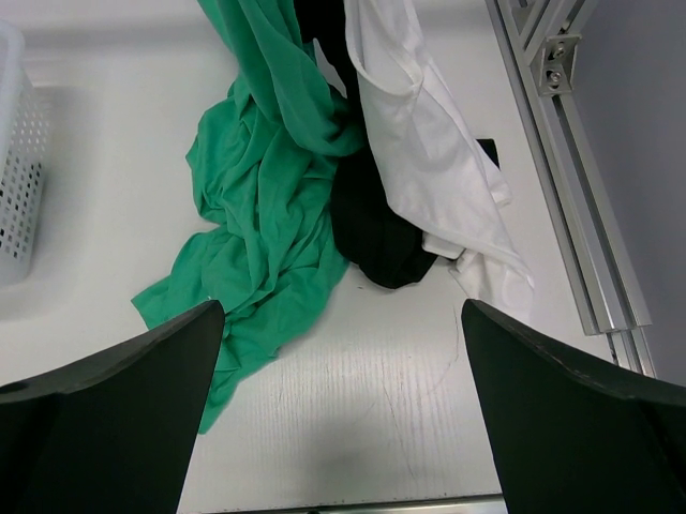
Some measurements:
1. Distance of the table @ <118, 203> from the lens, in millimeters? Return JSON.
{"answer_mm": 435}
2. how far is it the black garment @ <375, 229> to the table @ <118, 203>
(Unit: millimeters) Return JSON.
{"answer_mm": 280}
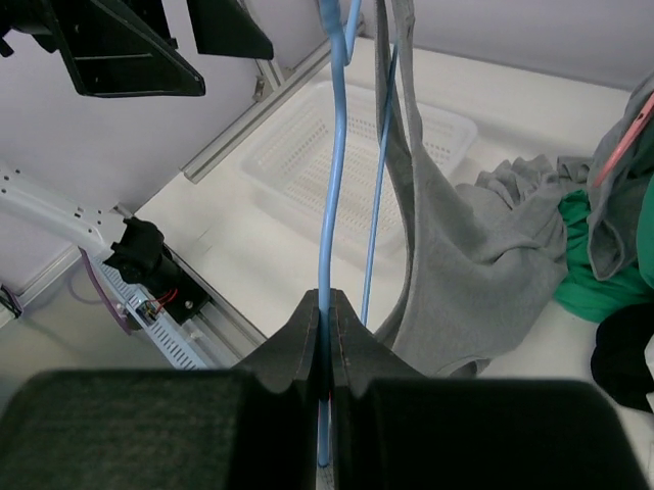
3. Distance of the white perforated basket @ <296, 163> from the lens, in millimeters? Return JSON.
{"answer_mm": 788}
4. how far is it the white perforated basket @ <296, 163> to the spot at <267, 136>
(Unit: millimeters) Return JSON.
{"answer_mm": 88}
